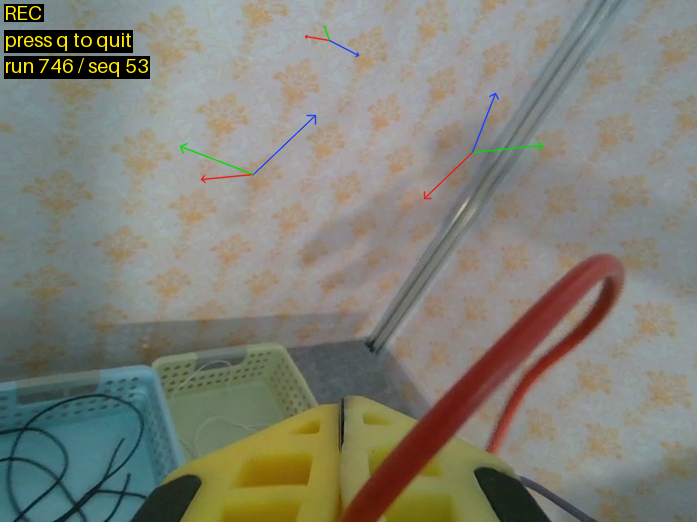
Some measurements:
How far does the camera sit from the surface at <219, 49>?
The camera depth at the surface at <219, 49> is 16.7 in.
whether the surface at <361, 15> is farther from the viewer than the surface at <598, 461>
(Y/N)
N.
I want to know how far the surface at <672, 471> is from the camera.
The surface at <672, 471> lies at roughly 22.5 in from the camera.
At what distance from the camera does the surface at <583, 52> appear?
Looking through the camera, the surface at <583, 52> is about 25.5 in away.
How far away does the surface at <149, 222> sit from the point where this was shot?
The surface at <149, 222> lies at roughly 20.1 in from the camera.
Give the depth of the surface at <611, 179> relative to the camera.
The surface at <611, 179> has a depth from the camera of 24.8 in.
